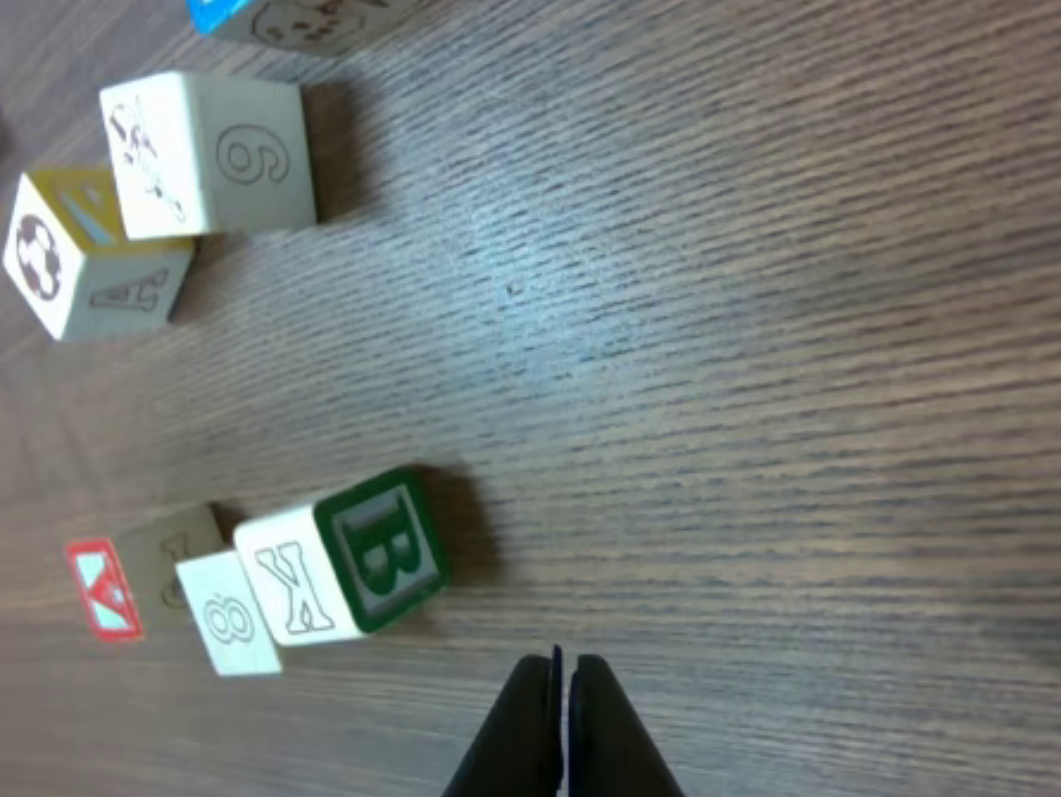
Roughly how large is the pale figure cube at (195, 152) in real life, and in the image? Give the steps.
True size ≈ 3.8 cm
Opposite edges: (113, 160), (305, 143)
Size in the image = √((305 − 113)² + (160 − 143)²) = 193 px
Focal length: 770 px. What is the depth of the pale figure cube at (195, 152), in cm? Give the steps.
Distance = focal length × true size ÷ size in the image = 770 × 3.8 ÷ 193 = 15.2 cm
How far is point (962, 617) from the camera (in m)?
0.120
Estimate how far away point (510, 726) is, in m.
0.073
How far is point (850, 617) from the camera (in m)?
0.130
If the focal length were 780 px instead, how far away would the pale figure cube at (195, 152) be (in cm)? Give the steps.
Distance = focal length × true size ÷ size in the image = 780 × 3.8 ÷ 193 = 15.4 cm
